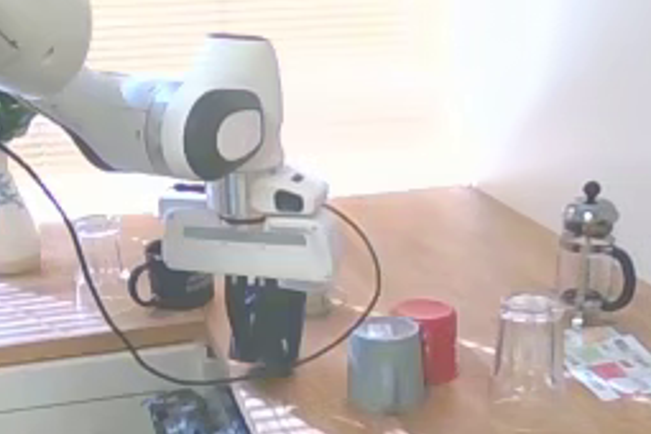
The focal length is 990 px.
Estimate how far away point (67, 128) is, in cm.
95.6
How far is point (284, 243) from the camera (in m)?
1.053
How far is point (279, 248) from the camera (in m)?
1.057
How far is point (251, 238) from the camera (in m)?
1.067
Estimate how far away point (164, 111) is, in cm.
91.9
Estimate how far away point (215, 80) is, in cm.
93.5
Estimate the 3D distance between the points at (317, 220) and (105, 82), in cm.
25.1
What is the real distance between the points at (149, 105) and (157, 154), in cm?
4.5
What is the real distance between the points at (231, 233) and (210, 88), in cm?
19.0
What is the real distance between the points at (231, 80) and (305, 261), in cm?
20.8
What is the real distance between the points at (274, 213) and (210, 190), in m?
0.072
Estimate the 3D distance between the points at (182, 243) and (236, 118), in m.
0.204
